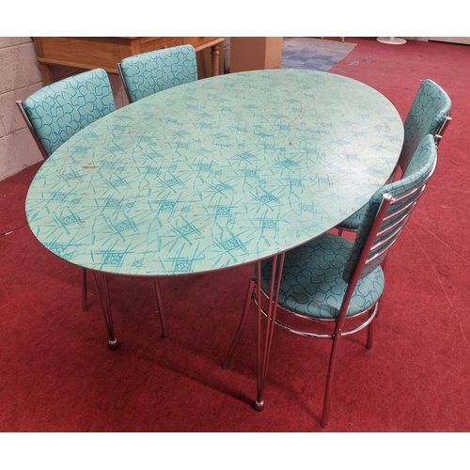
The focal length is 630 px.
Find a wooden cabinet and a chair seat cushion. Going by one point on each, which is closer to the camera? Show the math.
Wooden cabinet: at (112, 50), depth: about 332.3 cm
Chair seat cushion: at (321, 279), depth: about 220.0 cm
Compare the depths: 220.0 < 332.3
Closer to the camera: chair seat cushion
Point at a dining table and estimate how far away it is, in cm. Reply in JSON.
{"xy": [214, 173], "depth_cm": 214.6}
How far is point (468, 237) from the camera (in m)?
3.199
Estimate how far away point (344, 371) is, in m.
2.472
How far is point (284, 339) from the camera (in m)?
2.609
